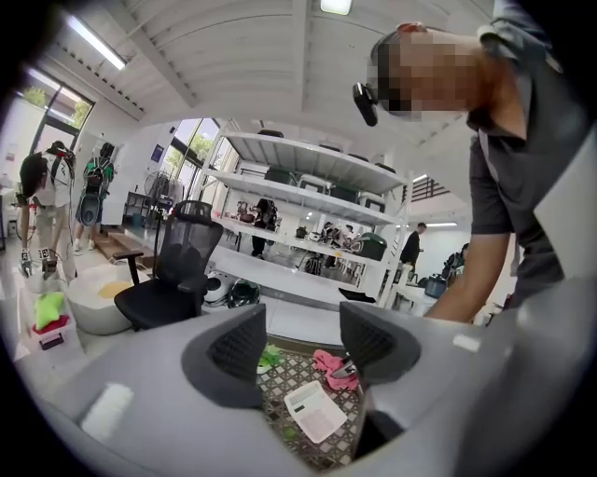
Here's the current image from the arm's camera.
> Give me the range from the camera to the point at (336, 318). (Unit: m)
1.60 m
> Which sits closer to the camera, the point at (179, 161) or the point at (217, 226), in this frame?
the point at (217, 226)
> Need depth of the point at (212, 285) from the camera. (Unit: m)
1.24 m
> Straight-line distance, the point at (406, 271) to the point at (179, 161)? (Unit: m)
6.73 m
